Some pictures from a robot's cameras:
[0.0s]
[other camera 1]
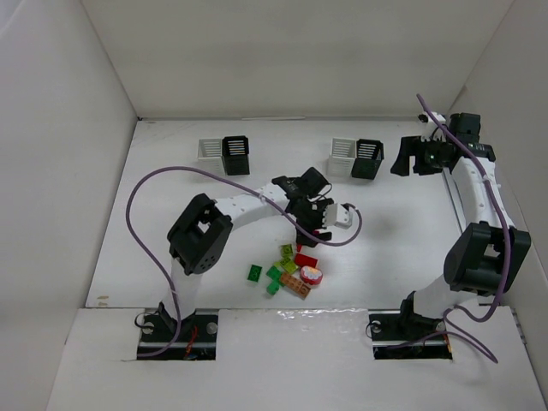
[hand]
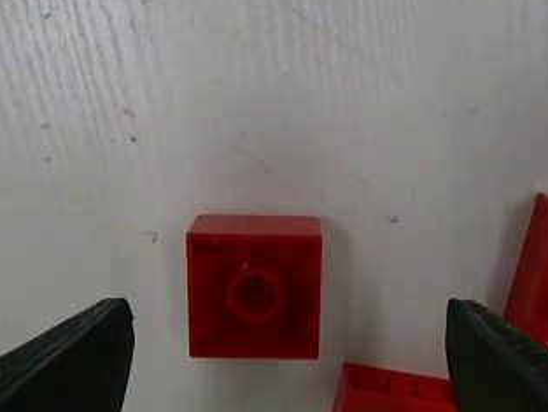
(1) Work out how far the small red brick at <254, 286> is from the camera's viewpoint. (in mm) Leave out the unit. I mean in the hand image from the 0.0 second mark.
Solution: 166
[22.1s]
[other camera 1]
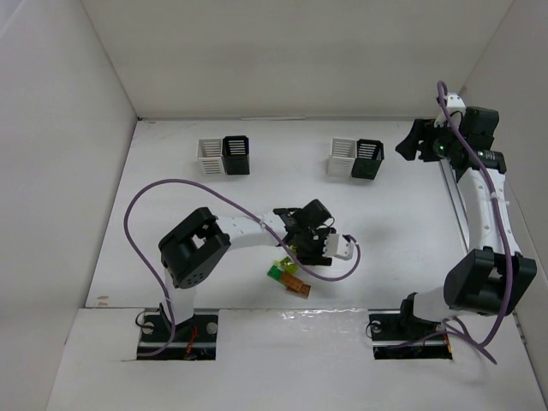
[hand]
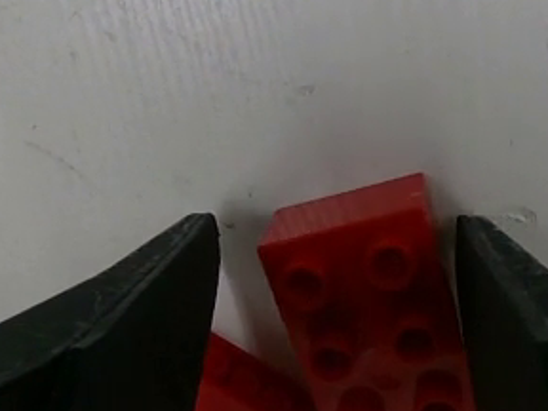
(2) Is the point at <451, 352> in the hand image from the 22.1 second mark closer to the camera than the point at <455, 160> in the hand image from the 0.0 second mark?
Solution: yes
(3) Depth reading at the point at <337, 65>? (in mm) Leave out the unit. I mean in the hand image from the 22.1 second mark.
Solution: 141
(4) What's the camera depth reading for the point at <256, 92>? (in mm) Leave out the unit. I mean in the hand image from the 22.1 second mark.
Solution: 146
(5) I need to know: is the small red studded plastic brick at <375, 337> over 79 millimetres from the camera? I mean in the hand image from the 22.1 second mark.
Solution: yes
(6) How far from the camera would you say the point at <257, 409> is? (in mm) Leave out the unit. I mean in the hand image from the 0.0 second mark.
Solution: 194
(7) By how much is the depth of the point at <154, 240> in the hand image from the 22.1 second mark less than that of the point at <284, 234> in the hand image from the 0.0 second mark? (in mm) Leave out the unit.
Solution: 30
